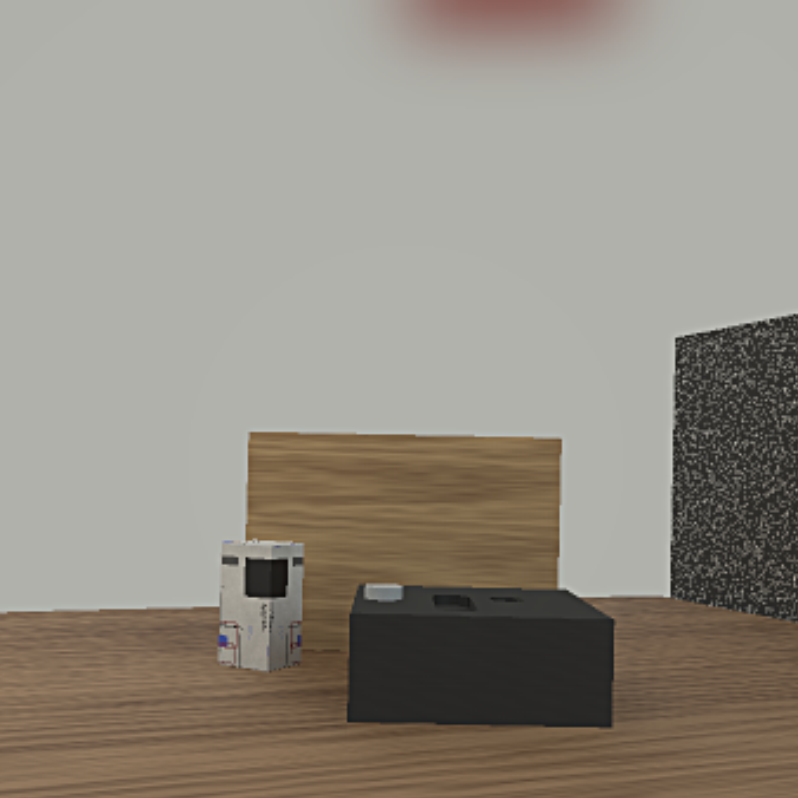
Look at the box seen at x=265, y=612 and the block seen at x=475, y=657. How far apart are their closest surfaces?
4.5 cm
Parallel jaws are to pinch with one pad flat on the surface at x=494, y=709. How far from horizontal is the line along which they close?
0°
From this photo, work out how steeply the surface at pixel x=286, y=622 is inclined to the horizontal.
90°
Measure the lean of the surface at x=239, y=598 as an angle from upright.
0°
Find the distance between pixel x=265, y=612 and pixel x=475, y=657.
19.4 cm
